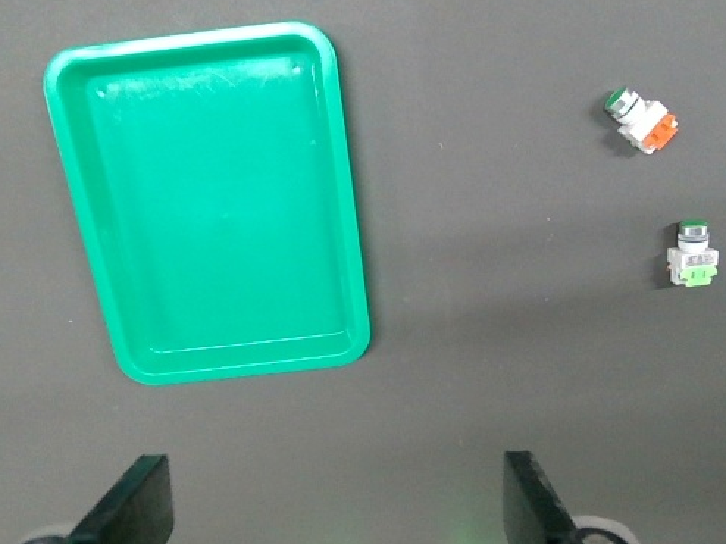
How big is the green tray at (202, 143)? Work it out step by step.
Actual size ≈ 32.9 cm
Edge pixels: (185, 35), (227, 375)
Apparent size = √((227 - 185)² + (375 - 35)²) = 343 px
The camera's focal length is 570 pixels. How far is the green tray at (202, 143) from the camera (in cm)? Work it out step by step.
Distance from the camera = focal length · actual size / apparent size = 570 · 32.9 / 343 = 54.7 cm
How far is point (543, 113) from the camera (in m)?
0.546
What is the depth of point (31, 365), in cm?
61.6
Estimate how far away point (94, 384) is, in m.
0.624
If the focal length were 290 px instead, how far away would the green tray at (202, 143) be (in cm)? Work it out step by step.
Distance from the camera = focal length · actual size / apparent size = 290 · 32.9 / 343 = 27.8 cm
